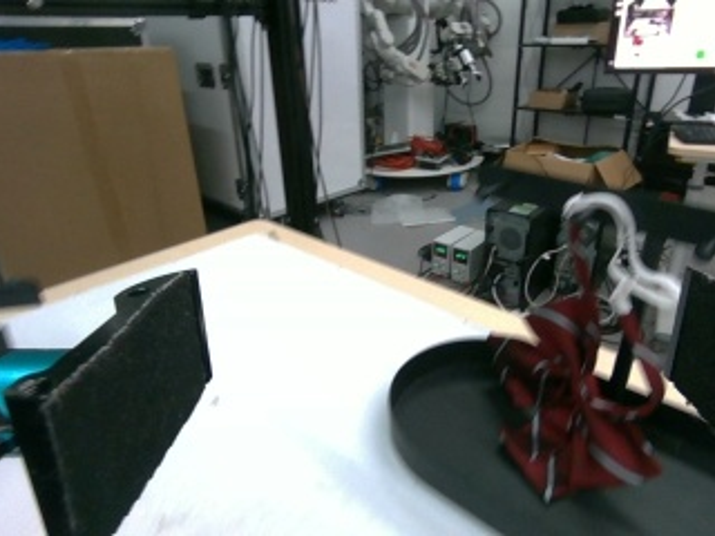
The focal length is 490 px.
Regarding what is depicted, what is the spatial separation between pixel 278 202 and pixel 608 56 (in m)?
1.433

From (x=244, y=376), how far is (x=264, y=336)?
0.210 ft

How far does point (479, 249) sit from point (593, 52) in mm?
1876

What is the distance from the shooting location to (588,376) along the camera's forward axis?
0.328m

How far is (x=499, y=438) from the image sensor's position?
14.22 inches

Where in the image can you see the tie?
(568, 427)

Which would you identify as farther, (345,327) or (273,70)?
(273,70)

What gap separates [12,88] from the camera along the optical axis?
159.3 centimetres

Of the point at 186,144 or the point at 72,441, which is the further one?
the point at 186,144

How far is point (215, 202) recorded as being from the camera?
253.7cm

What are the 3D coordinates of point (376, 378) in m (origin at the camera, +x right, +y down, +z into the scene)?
(0.017, 0.098, 0.431)

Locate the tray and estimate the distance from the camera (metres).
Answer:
(447, 432), 0.371 metres

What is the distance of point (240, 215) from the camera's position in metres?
2.421

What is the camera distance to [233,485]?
34.2 centimetres

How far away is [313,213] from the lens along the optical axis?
159.9 centimetres

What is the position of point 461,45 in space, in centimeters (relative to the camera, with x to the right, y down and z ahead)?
(60.8, -129.7, 279.2)

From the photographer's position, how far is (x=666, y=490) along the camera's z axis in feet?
1.026

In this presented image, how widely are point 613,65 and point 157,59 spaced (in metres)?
1.587
